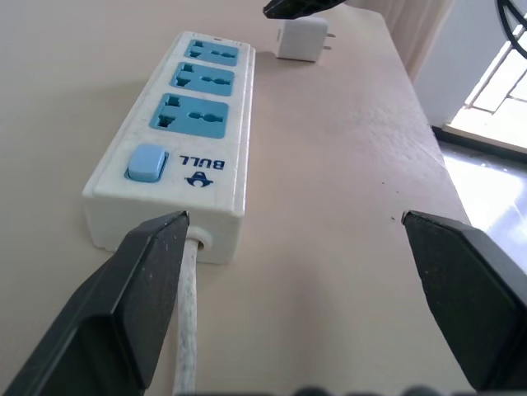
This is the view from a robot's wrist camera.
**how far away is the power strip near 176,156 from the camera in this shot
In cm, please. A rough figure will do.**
13 cm.

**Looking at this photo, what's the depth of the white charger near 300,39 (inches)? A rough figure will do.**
12 in.

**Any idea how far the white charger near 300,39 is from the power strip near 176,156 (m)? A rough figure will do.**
0.22 m.

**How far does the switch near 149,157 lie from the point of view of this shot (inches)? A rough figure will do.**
5 in.

